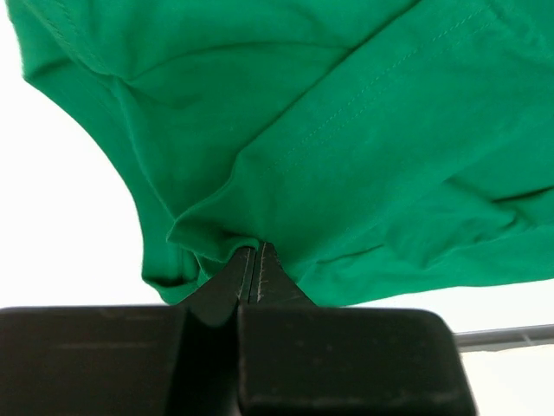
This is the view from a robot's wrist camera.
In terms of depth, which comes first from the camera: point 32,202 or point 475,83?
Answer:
point 475,83
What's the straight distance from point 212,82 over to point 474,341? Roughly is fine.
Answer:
323 mm
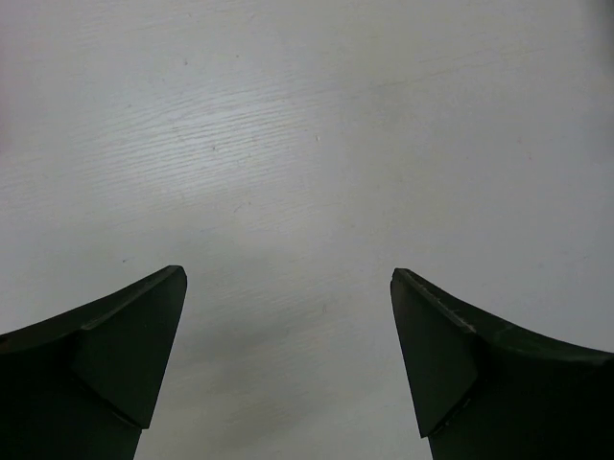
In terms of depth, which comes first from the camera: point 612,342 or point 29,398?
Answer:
point 29,398
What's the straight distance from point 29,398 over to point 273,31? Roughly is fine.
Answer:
330 mm
